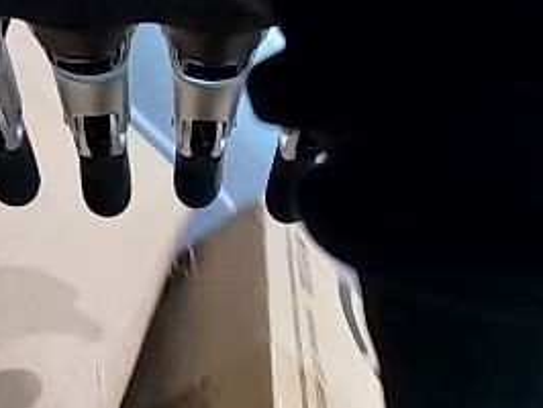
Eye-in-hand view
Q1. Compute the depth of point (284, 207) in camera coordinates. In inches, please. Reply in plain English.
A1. The estimated depth of point (284, 207) from the camera is 6.4 inches.

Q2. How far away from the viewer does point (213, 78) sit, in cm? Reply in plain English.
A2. In this image, the depth of point (213, 78) is roughly 14.9 centimetres.

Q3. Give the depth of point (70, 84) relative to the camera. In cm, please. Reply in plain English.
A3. The camera sees point (70, 84) at a depth of 14.3 centimetres.

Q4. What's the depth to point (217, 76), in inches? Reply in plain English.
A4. Point (217, 76) is at a depth of 5.8 inches.

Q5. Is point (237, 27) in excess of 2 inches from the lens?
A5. yes

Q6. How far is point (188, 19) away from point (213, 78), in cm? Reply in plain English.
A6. The segment joining point (188, 19) and point (213, 78) has a length of 5.3 centimetres.

